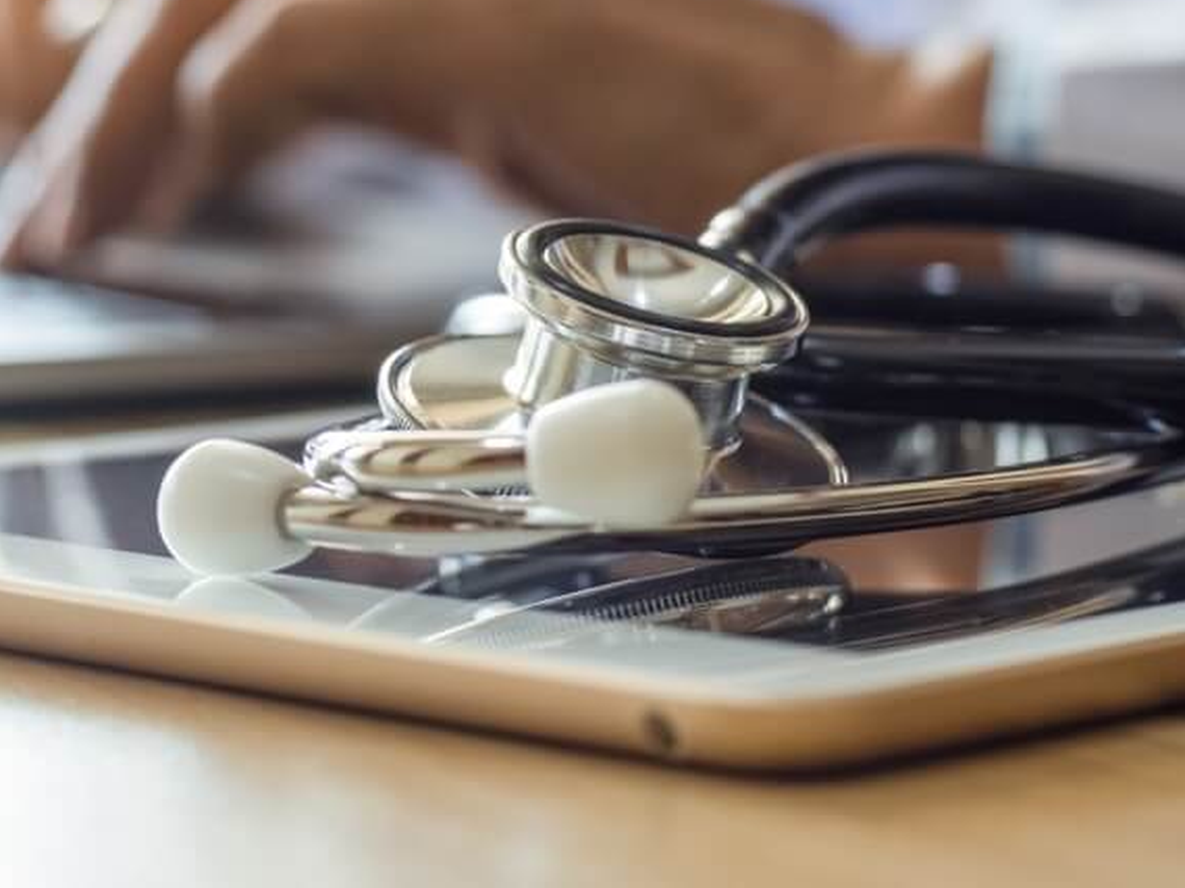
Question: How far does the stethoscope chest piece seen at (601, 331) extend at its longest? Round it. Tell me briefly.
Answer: close to 0.05 m

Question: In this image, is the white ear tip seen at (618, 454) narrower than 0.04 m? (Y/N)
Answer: Y

